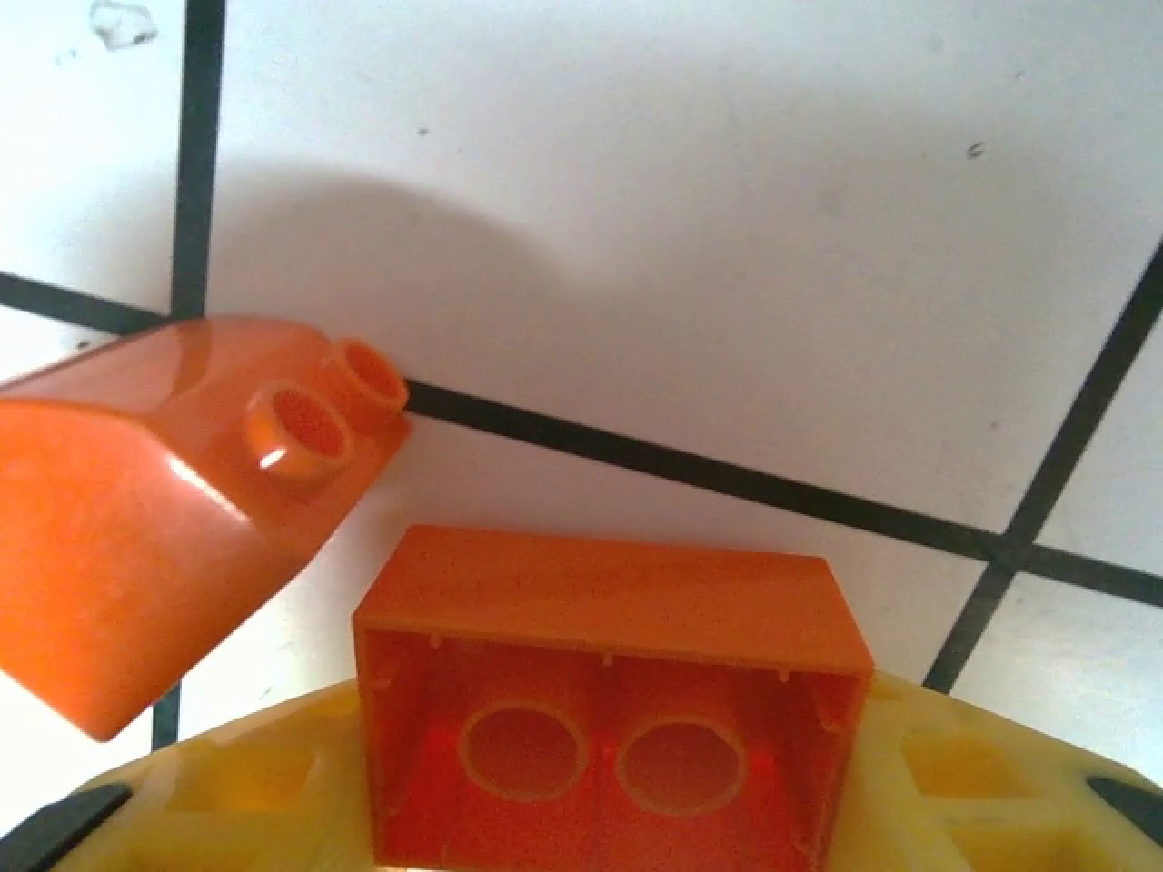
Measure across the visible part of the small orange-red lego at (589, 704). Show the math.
Actual size ≈ 4.9 cm
Edges: (362, 694), (858, 717)
Size in pixels = √((858 - 362)² + (717 - 694)²) = 497 px
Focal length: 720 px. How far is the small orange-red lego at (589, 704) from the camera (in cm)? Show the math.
Depth = focal length × actual size / size in pixels = 720 × 4.9 / 497 = 7.1 cm
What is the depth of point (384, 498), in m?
0.087
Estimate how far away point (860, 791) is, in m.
0.067
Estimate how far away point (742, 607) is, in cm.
7.5
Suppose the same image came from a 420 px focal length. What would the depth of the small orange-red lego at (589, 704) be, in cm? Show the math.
Depth = focal length × actual size / size in pixels = 420 × 4.9 / 497 = 4.1 cm
